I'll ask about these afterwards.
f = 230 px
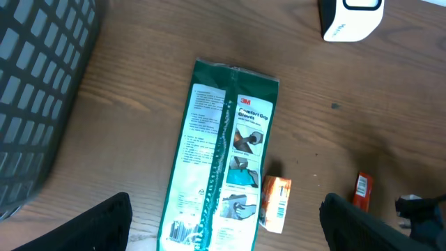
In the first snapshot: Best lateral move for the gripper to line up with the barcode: right.
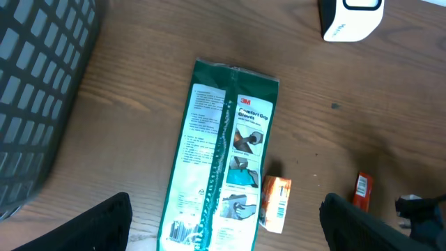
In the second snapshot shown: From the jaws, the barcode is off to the right as seen in the photo.
